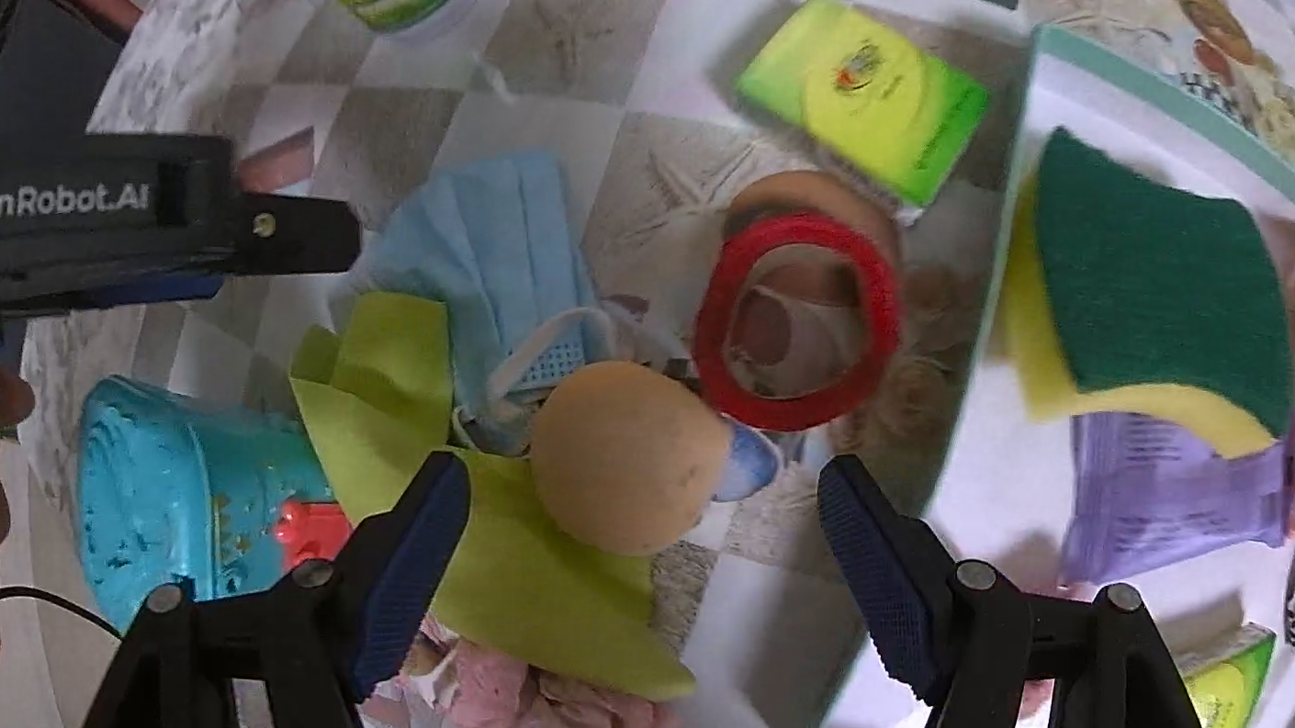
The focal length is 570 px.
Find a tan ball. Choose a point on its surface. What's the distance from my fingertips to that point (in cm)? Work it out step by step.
Where the fingertips would meet: pixel (642, 462), depth ~ 12.9 cm
Tan ball: pixel (623, 454), depth ~ 13.4 cm
Ahead = object depth - fingertip depth = 13.4 - 12.9 = 0.5 cm
Right of the fingertips ~ -0.5 cm
Down from the fingertips ~ -0.1 cm
Straight-line distance = sqrt(ahead**2 + right**2 + down**2) = sqrt(0.5**2 + (-0.5)**2 + (-0.1)**2) = 0.7 cm
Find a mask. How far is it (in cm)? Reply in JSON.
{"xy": [499, 248], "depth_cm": 15.9}
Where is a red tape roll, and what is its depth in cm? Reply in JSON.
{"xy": [799, 322], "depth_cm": 15.4}
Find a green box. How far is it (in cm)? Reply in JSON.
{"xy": [866, 91], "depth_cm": 13.7}
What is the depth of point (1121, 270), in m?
0.096
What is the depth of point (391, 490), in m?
0.132
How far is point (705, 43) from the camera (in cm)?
17.8
